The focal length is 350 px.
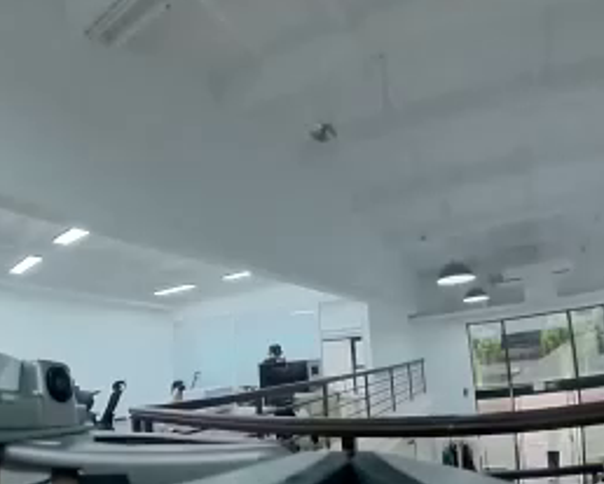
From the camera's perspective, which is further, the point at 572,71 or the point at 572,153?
the point at 572,153

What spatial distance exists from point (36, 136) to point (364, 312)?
503.6 centimetres

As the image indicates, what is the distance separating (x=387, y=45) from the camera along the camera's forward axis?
8.810ft

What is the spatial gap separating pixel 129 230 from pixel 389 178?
331.8cm

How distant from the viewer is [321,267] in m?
4.189

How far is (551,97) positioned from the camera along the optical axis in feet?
9.792

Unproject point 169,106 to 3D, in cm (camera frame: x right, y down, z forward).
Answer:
(-104.0, -105.7, 265.5)

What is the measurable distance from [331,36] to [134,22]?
4.657ft

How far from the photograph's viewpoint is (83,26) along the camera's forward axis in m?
1.994

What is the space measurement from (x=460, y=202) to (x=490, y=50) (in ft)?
9.116

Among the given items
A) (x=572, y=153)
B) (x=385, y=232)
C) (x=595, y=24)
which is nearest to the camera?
(x=595, y=24)

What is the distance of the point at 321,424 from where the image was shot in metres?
1.385

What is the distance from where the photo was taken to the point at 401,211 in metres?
5.196

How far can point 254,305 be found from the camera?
6086mm

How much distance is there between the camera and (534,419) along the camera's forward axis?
944 millimetres

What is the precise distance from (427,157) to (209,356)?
4743mm

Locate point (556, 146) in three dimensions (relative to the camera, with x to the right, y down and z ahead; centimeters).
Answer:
(313.2, -127.9, 368.5)

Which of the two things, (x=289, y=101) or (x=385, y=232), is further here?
(x=385, y=232)

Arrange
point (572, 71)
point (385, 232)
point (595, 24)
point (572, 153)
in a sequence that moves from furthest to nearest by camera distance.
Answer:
point (385, 232), point (572, 153), point (572, 71), point (595, 24)

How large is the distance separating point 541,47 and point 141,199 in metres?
3.492

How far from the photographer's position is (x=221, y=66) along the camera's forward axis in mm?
2808

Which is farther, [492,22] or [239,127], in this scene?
[239,127]

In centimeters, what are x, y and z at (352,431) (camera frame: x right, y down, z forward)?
(19.0, 77.0, 129.8)
